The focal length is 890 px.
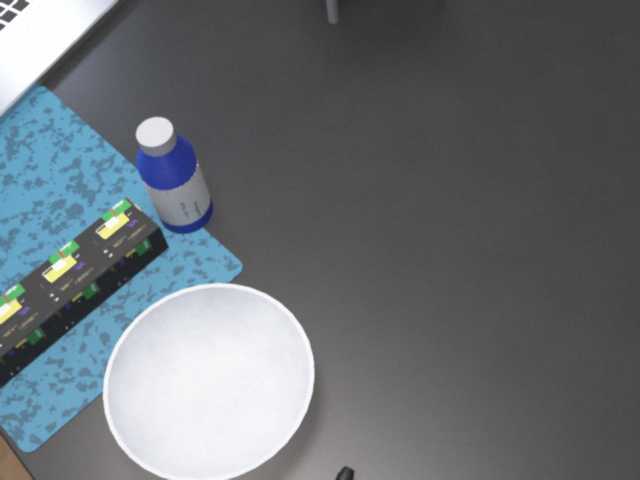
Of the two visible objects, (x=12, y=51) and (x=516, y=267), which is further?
(x=12, y=51)

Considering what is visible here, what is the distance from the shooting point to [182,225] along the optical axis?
2.586 ft

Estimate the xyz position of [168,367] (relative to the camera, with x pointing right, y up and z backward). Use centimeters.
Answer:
(-12.4, -10.4, -72.4)

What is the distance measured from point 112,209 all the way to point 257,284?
0.144m

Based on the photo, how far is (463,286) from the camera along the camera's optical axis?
0.749 metres

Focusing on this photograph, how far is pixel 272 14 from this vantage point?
3.079 feet

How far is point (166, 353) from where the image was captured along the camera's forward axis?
2.375 feet

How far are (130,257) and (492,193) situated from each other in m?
0.324

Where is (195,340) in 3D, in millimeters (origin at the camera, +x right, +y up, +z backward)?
(-103, -83, -732)

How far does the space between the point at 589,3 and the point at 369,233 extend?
35.1 centimetres

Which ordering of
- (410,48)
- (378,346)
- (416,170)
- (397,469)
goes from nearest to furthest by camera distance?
(397,469) → (378,346) → (416,170) → (410,48)

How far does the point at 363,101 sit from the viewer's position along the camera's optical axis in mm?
865

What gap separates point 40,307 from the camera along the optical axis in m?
0.733

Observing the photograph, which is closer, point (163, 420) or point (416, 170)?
point (163, 420)

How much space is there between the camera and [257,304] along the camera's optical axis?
0.713 metres

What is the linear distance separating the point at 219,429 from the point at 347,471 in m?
0.108

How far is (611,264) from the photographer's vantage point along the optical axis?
0.746 m
